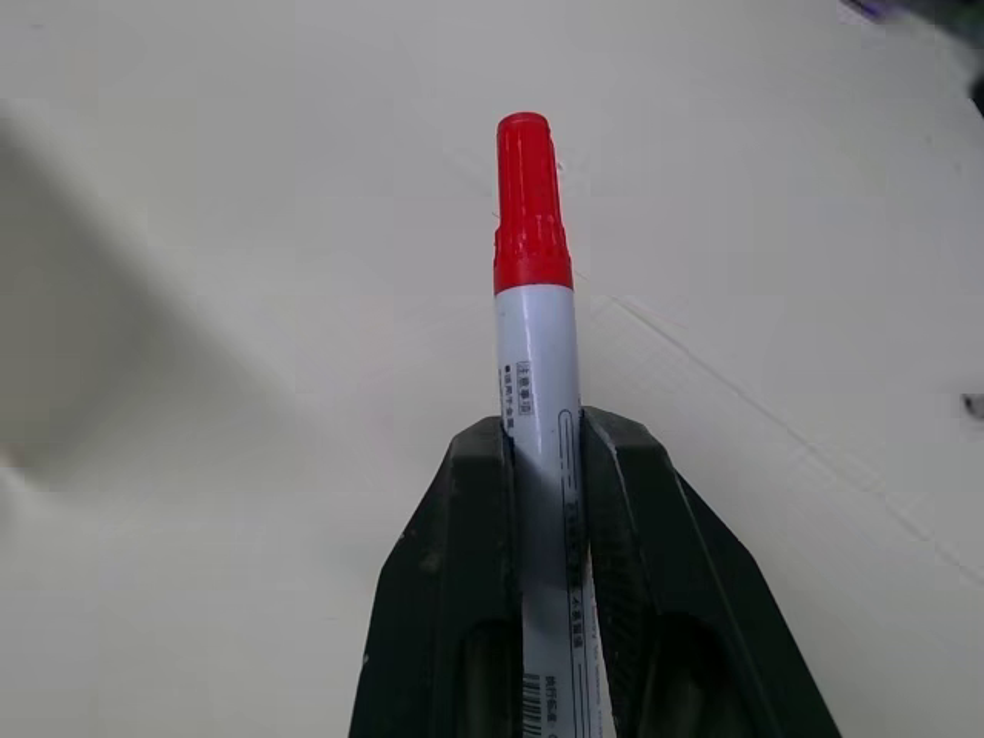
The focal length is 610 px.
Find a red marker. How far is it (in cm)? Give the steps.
Pixel: (531, 306)
Endpoints: (505, 429), (579, 424)
Apparent size = sqrt((579 - 505)**2 + (429 - 424)**2) = 74 px
True size ~ 1.1 cm
Distance = focal length * true size / apparent size = 610 * 1.1 / 74 = 9.1 cm
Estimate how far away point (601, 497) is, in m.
0.081
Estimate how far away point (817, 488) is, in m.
0.195
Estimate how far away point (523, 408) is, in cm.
9.1
